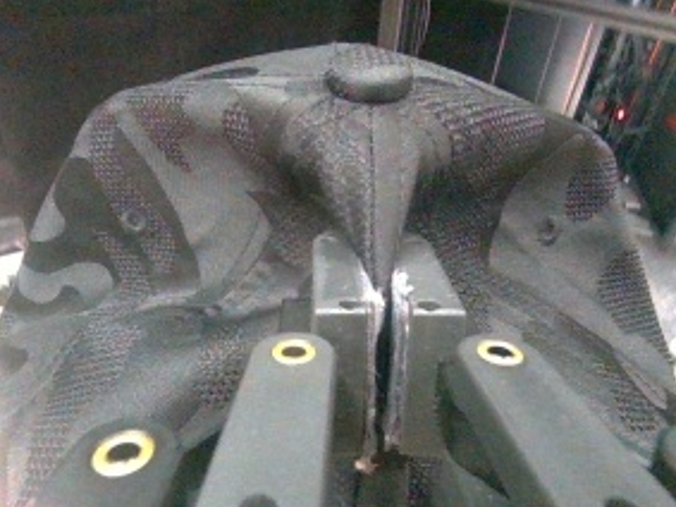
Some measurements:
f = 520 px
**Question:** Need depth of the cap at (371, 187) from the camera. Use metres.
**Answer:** Close to 0.135 m.

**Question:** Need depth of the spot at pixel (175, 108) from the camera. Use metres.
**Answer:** Close to 0.161 m.

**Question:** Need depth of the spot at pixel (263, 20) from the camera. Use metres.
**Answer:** Close to 1.417 m.

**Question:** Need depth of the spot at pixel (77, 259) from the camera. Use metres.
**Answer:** Close to 0.166 m.

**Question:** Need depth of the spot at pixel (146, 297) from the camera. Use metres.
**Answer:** Close to 0.159 m.

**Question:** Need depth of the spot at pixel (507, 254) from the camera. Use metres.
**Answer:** Close to 0.166 m.

